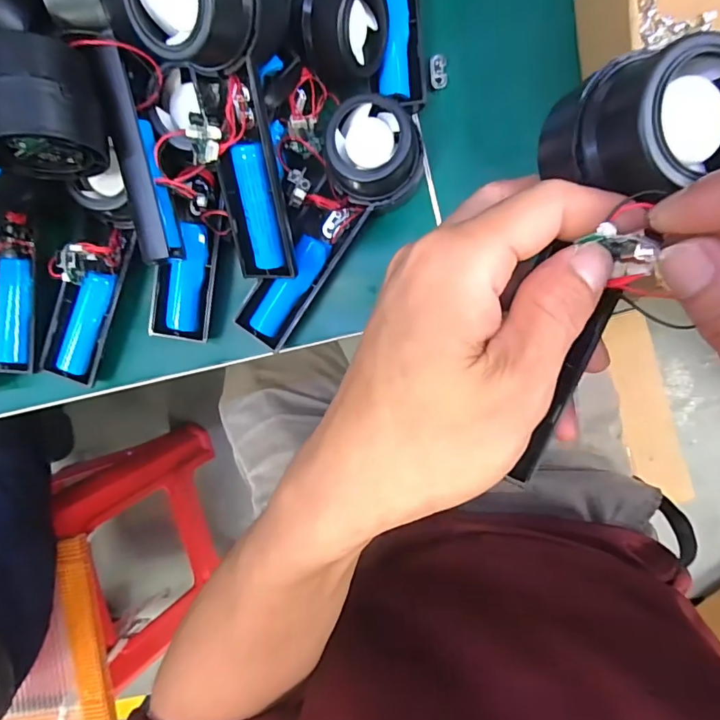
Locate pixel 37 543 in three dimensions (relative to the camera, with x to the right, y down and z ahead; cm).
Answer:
(-36.6, 20.8, 55.5)

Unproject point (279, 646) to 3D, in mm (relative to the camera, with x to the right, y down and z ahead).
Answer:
(-36, 127, 216)

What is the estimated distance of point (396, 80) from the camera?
0.297 m

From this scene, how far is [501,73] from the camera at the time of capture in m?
0.302

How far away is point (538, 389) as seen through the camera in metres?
0.139

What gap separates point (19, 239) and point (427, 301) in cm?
30.9

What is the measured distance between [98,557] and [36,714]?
1.454 feet

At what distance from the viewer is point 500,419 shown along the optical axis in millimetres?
138

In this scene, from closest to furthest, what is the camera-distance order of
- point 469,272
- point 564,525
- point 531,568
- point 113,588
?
point 469,272
point 531,568
point 564,525
point 113,588

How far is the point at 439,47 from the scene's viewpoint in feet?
1.005

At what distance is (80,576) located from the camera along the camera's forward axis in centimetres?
59.0

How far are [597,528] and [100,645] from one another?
590 mm

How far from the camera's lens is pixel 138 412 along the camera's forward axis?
1.049 metres

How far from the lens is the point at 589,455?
439mm

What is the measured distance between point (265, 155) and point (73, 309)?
167 mm

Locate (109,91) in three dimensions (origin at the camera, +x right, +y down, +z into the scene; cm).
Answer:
(-12.6, -13.6, 24.3)

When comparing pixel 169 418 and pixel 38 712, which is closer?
pixel 38 712

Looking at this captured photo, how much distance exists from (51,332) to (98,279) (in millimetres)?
47

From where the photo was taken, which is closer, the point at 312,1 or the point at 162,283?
the point at 312,1

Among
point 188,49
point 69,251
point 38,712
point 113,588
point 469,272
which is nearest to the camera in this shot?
point 469,272

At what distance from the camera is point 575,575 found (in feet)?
1.075

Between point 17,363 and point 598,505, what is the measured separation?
44.7cm

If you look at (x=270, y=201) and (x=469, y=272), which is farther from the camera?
(x=270, y=201)
